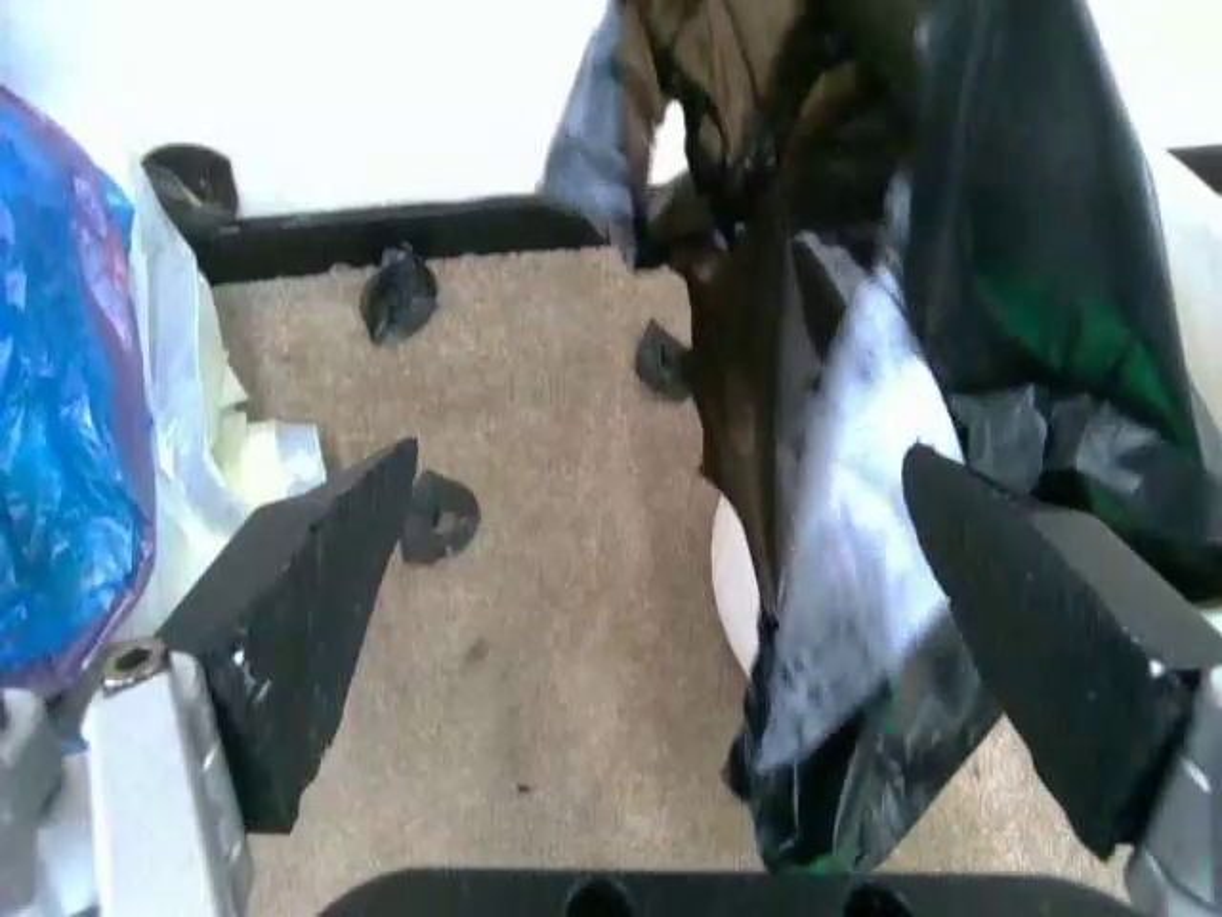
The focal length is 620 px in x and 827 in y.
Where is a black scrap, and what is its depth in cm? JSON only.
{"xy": [401, 291], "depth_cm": 57.5}
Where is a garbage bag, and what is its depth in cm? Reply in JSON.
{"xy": [73, 411], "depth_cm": 33.8}
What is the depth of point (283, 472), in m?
0.441
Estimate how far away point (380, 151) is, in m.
0.524
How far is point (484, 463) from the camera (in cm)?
52.9
